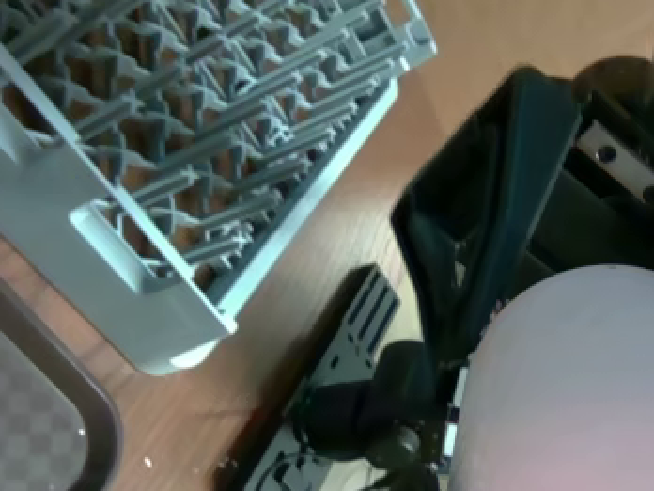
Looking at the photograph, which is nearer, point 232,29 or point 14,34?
point 14,34

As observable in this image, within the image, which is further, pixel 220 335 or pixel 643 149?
pixel 220 335

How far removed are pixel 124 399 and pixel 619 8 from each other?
71.9cm

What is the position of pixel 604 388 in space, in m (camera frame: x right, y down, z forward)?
(0.034, 0.018, 0.071)

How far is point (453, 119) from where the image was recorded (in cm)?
92.0

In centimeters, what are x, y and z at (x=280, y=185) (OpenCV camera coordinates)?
(-4.0, -5.5, 58.8)

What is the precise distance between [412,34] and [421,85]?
0.183 meters

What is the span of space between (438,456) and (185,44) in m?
0.388

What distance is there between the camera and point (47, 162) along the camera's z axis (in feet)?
1.176

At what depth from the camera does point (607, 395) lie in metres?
0.069

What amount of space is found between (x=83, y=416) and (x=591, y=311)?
0.384 meters

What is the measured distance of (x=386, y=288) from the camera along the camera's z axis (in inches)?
26.86

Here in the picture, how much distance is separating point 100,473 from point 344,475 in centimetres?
24.0

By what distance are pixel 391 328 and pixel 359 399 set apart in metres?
0.228

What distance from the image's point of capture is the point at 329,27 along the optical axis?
682 millimetres

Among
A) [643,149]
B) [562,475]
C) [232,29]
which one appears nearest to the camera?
[562,475]

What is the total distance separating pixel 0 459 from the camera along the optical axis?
37.5 centimetres

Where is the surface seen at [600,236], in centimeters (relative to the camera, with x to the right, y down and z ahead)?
(8.8, -0.3, 18.5)

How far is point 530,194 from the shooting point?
0.454 ft

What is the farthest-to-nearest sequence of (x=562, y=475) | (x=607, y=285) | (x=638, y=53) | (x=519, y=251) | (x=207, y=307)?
1. (x=638, y=53)
2. (x=207, y=307)
3. (x=519, y=251)
4. (x=607, y=285)
5. (x=562, y=475)

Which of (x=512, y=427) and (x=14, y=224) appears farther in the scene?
(x=14, y=224)

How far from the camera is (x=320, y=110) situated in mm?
649

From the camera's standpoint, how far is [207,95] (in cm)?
53.5
